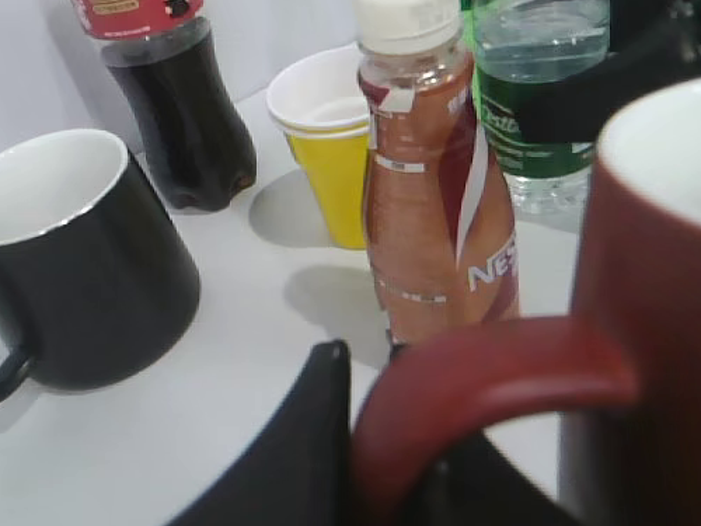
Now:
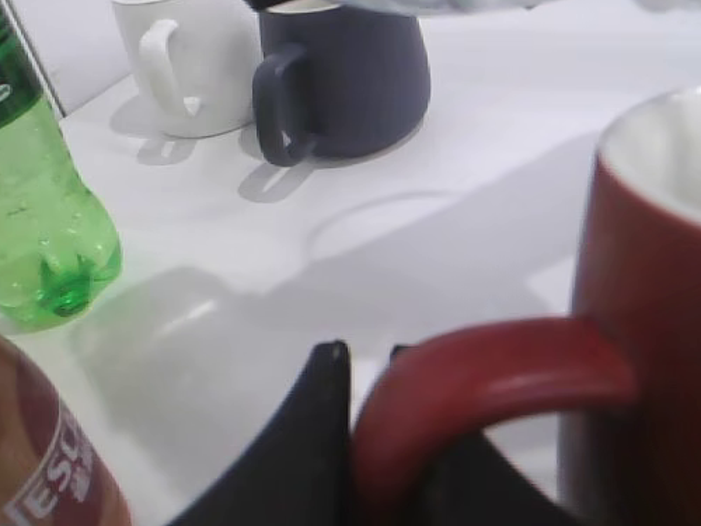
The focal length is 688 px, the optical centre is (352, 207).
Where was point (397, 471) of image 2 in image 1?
on the gripper
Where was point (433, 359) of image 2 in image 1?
on the gripper
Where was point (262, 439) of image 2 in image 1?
on the gripper
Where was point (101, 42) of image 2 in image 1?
out of view
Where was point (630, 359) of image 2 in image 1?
on the gripper
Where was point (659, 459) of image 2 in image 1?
on the gripper
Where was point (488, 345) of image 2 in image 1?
on the gripper
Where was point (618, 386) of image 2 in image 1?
on the gripper
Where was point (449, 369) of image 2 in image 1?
on the gripper
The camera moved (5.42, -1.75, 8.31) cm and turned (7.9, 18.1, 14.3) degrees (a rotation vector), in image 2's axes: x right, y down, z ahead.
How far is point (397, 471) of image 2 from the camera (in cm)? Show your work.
Same point in image 1: it moves with the camera, so can't triangulate
Depth by eye ≈ 7.8 cm
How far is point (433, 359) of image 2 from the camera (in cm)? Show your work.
Same point in image 1: it moves with the camera, so can't triangulate
Depth by eye ≈ 8.0 cm
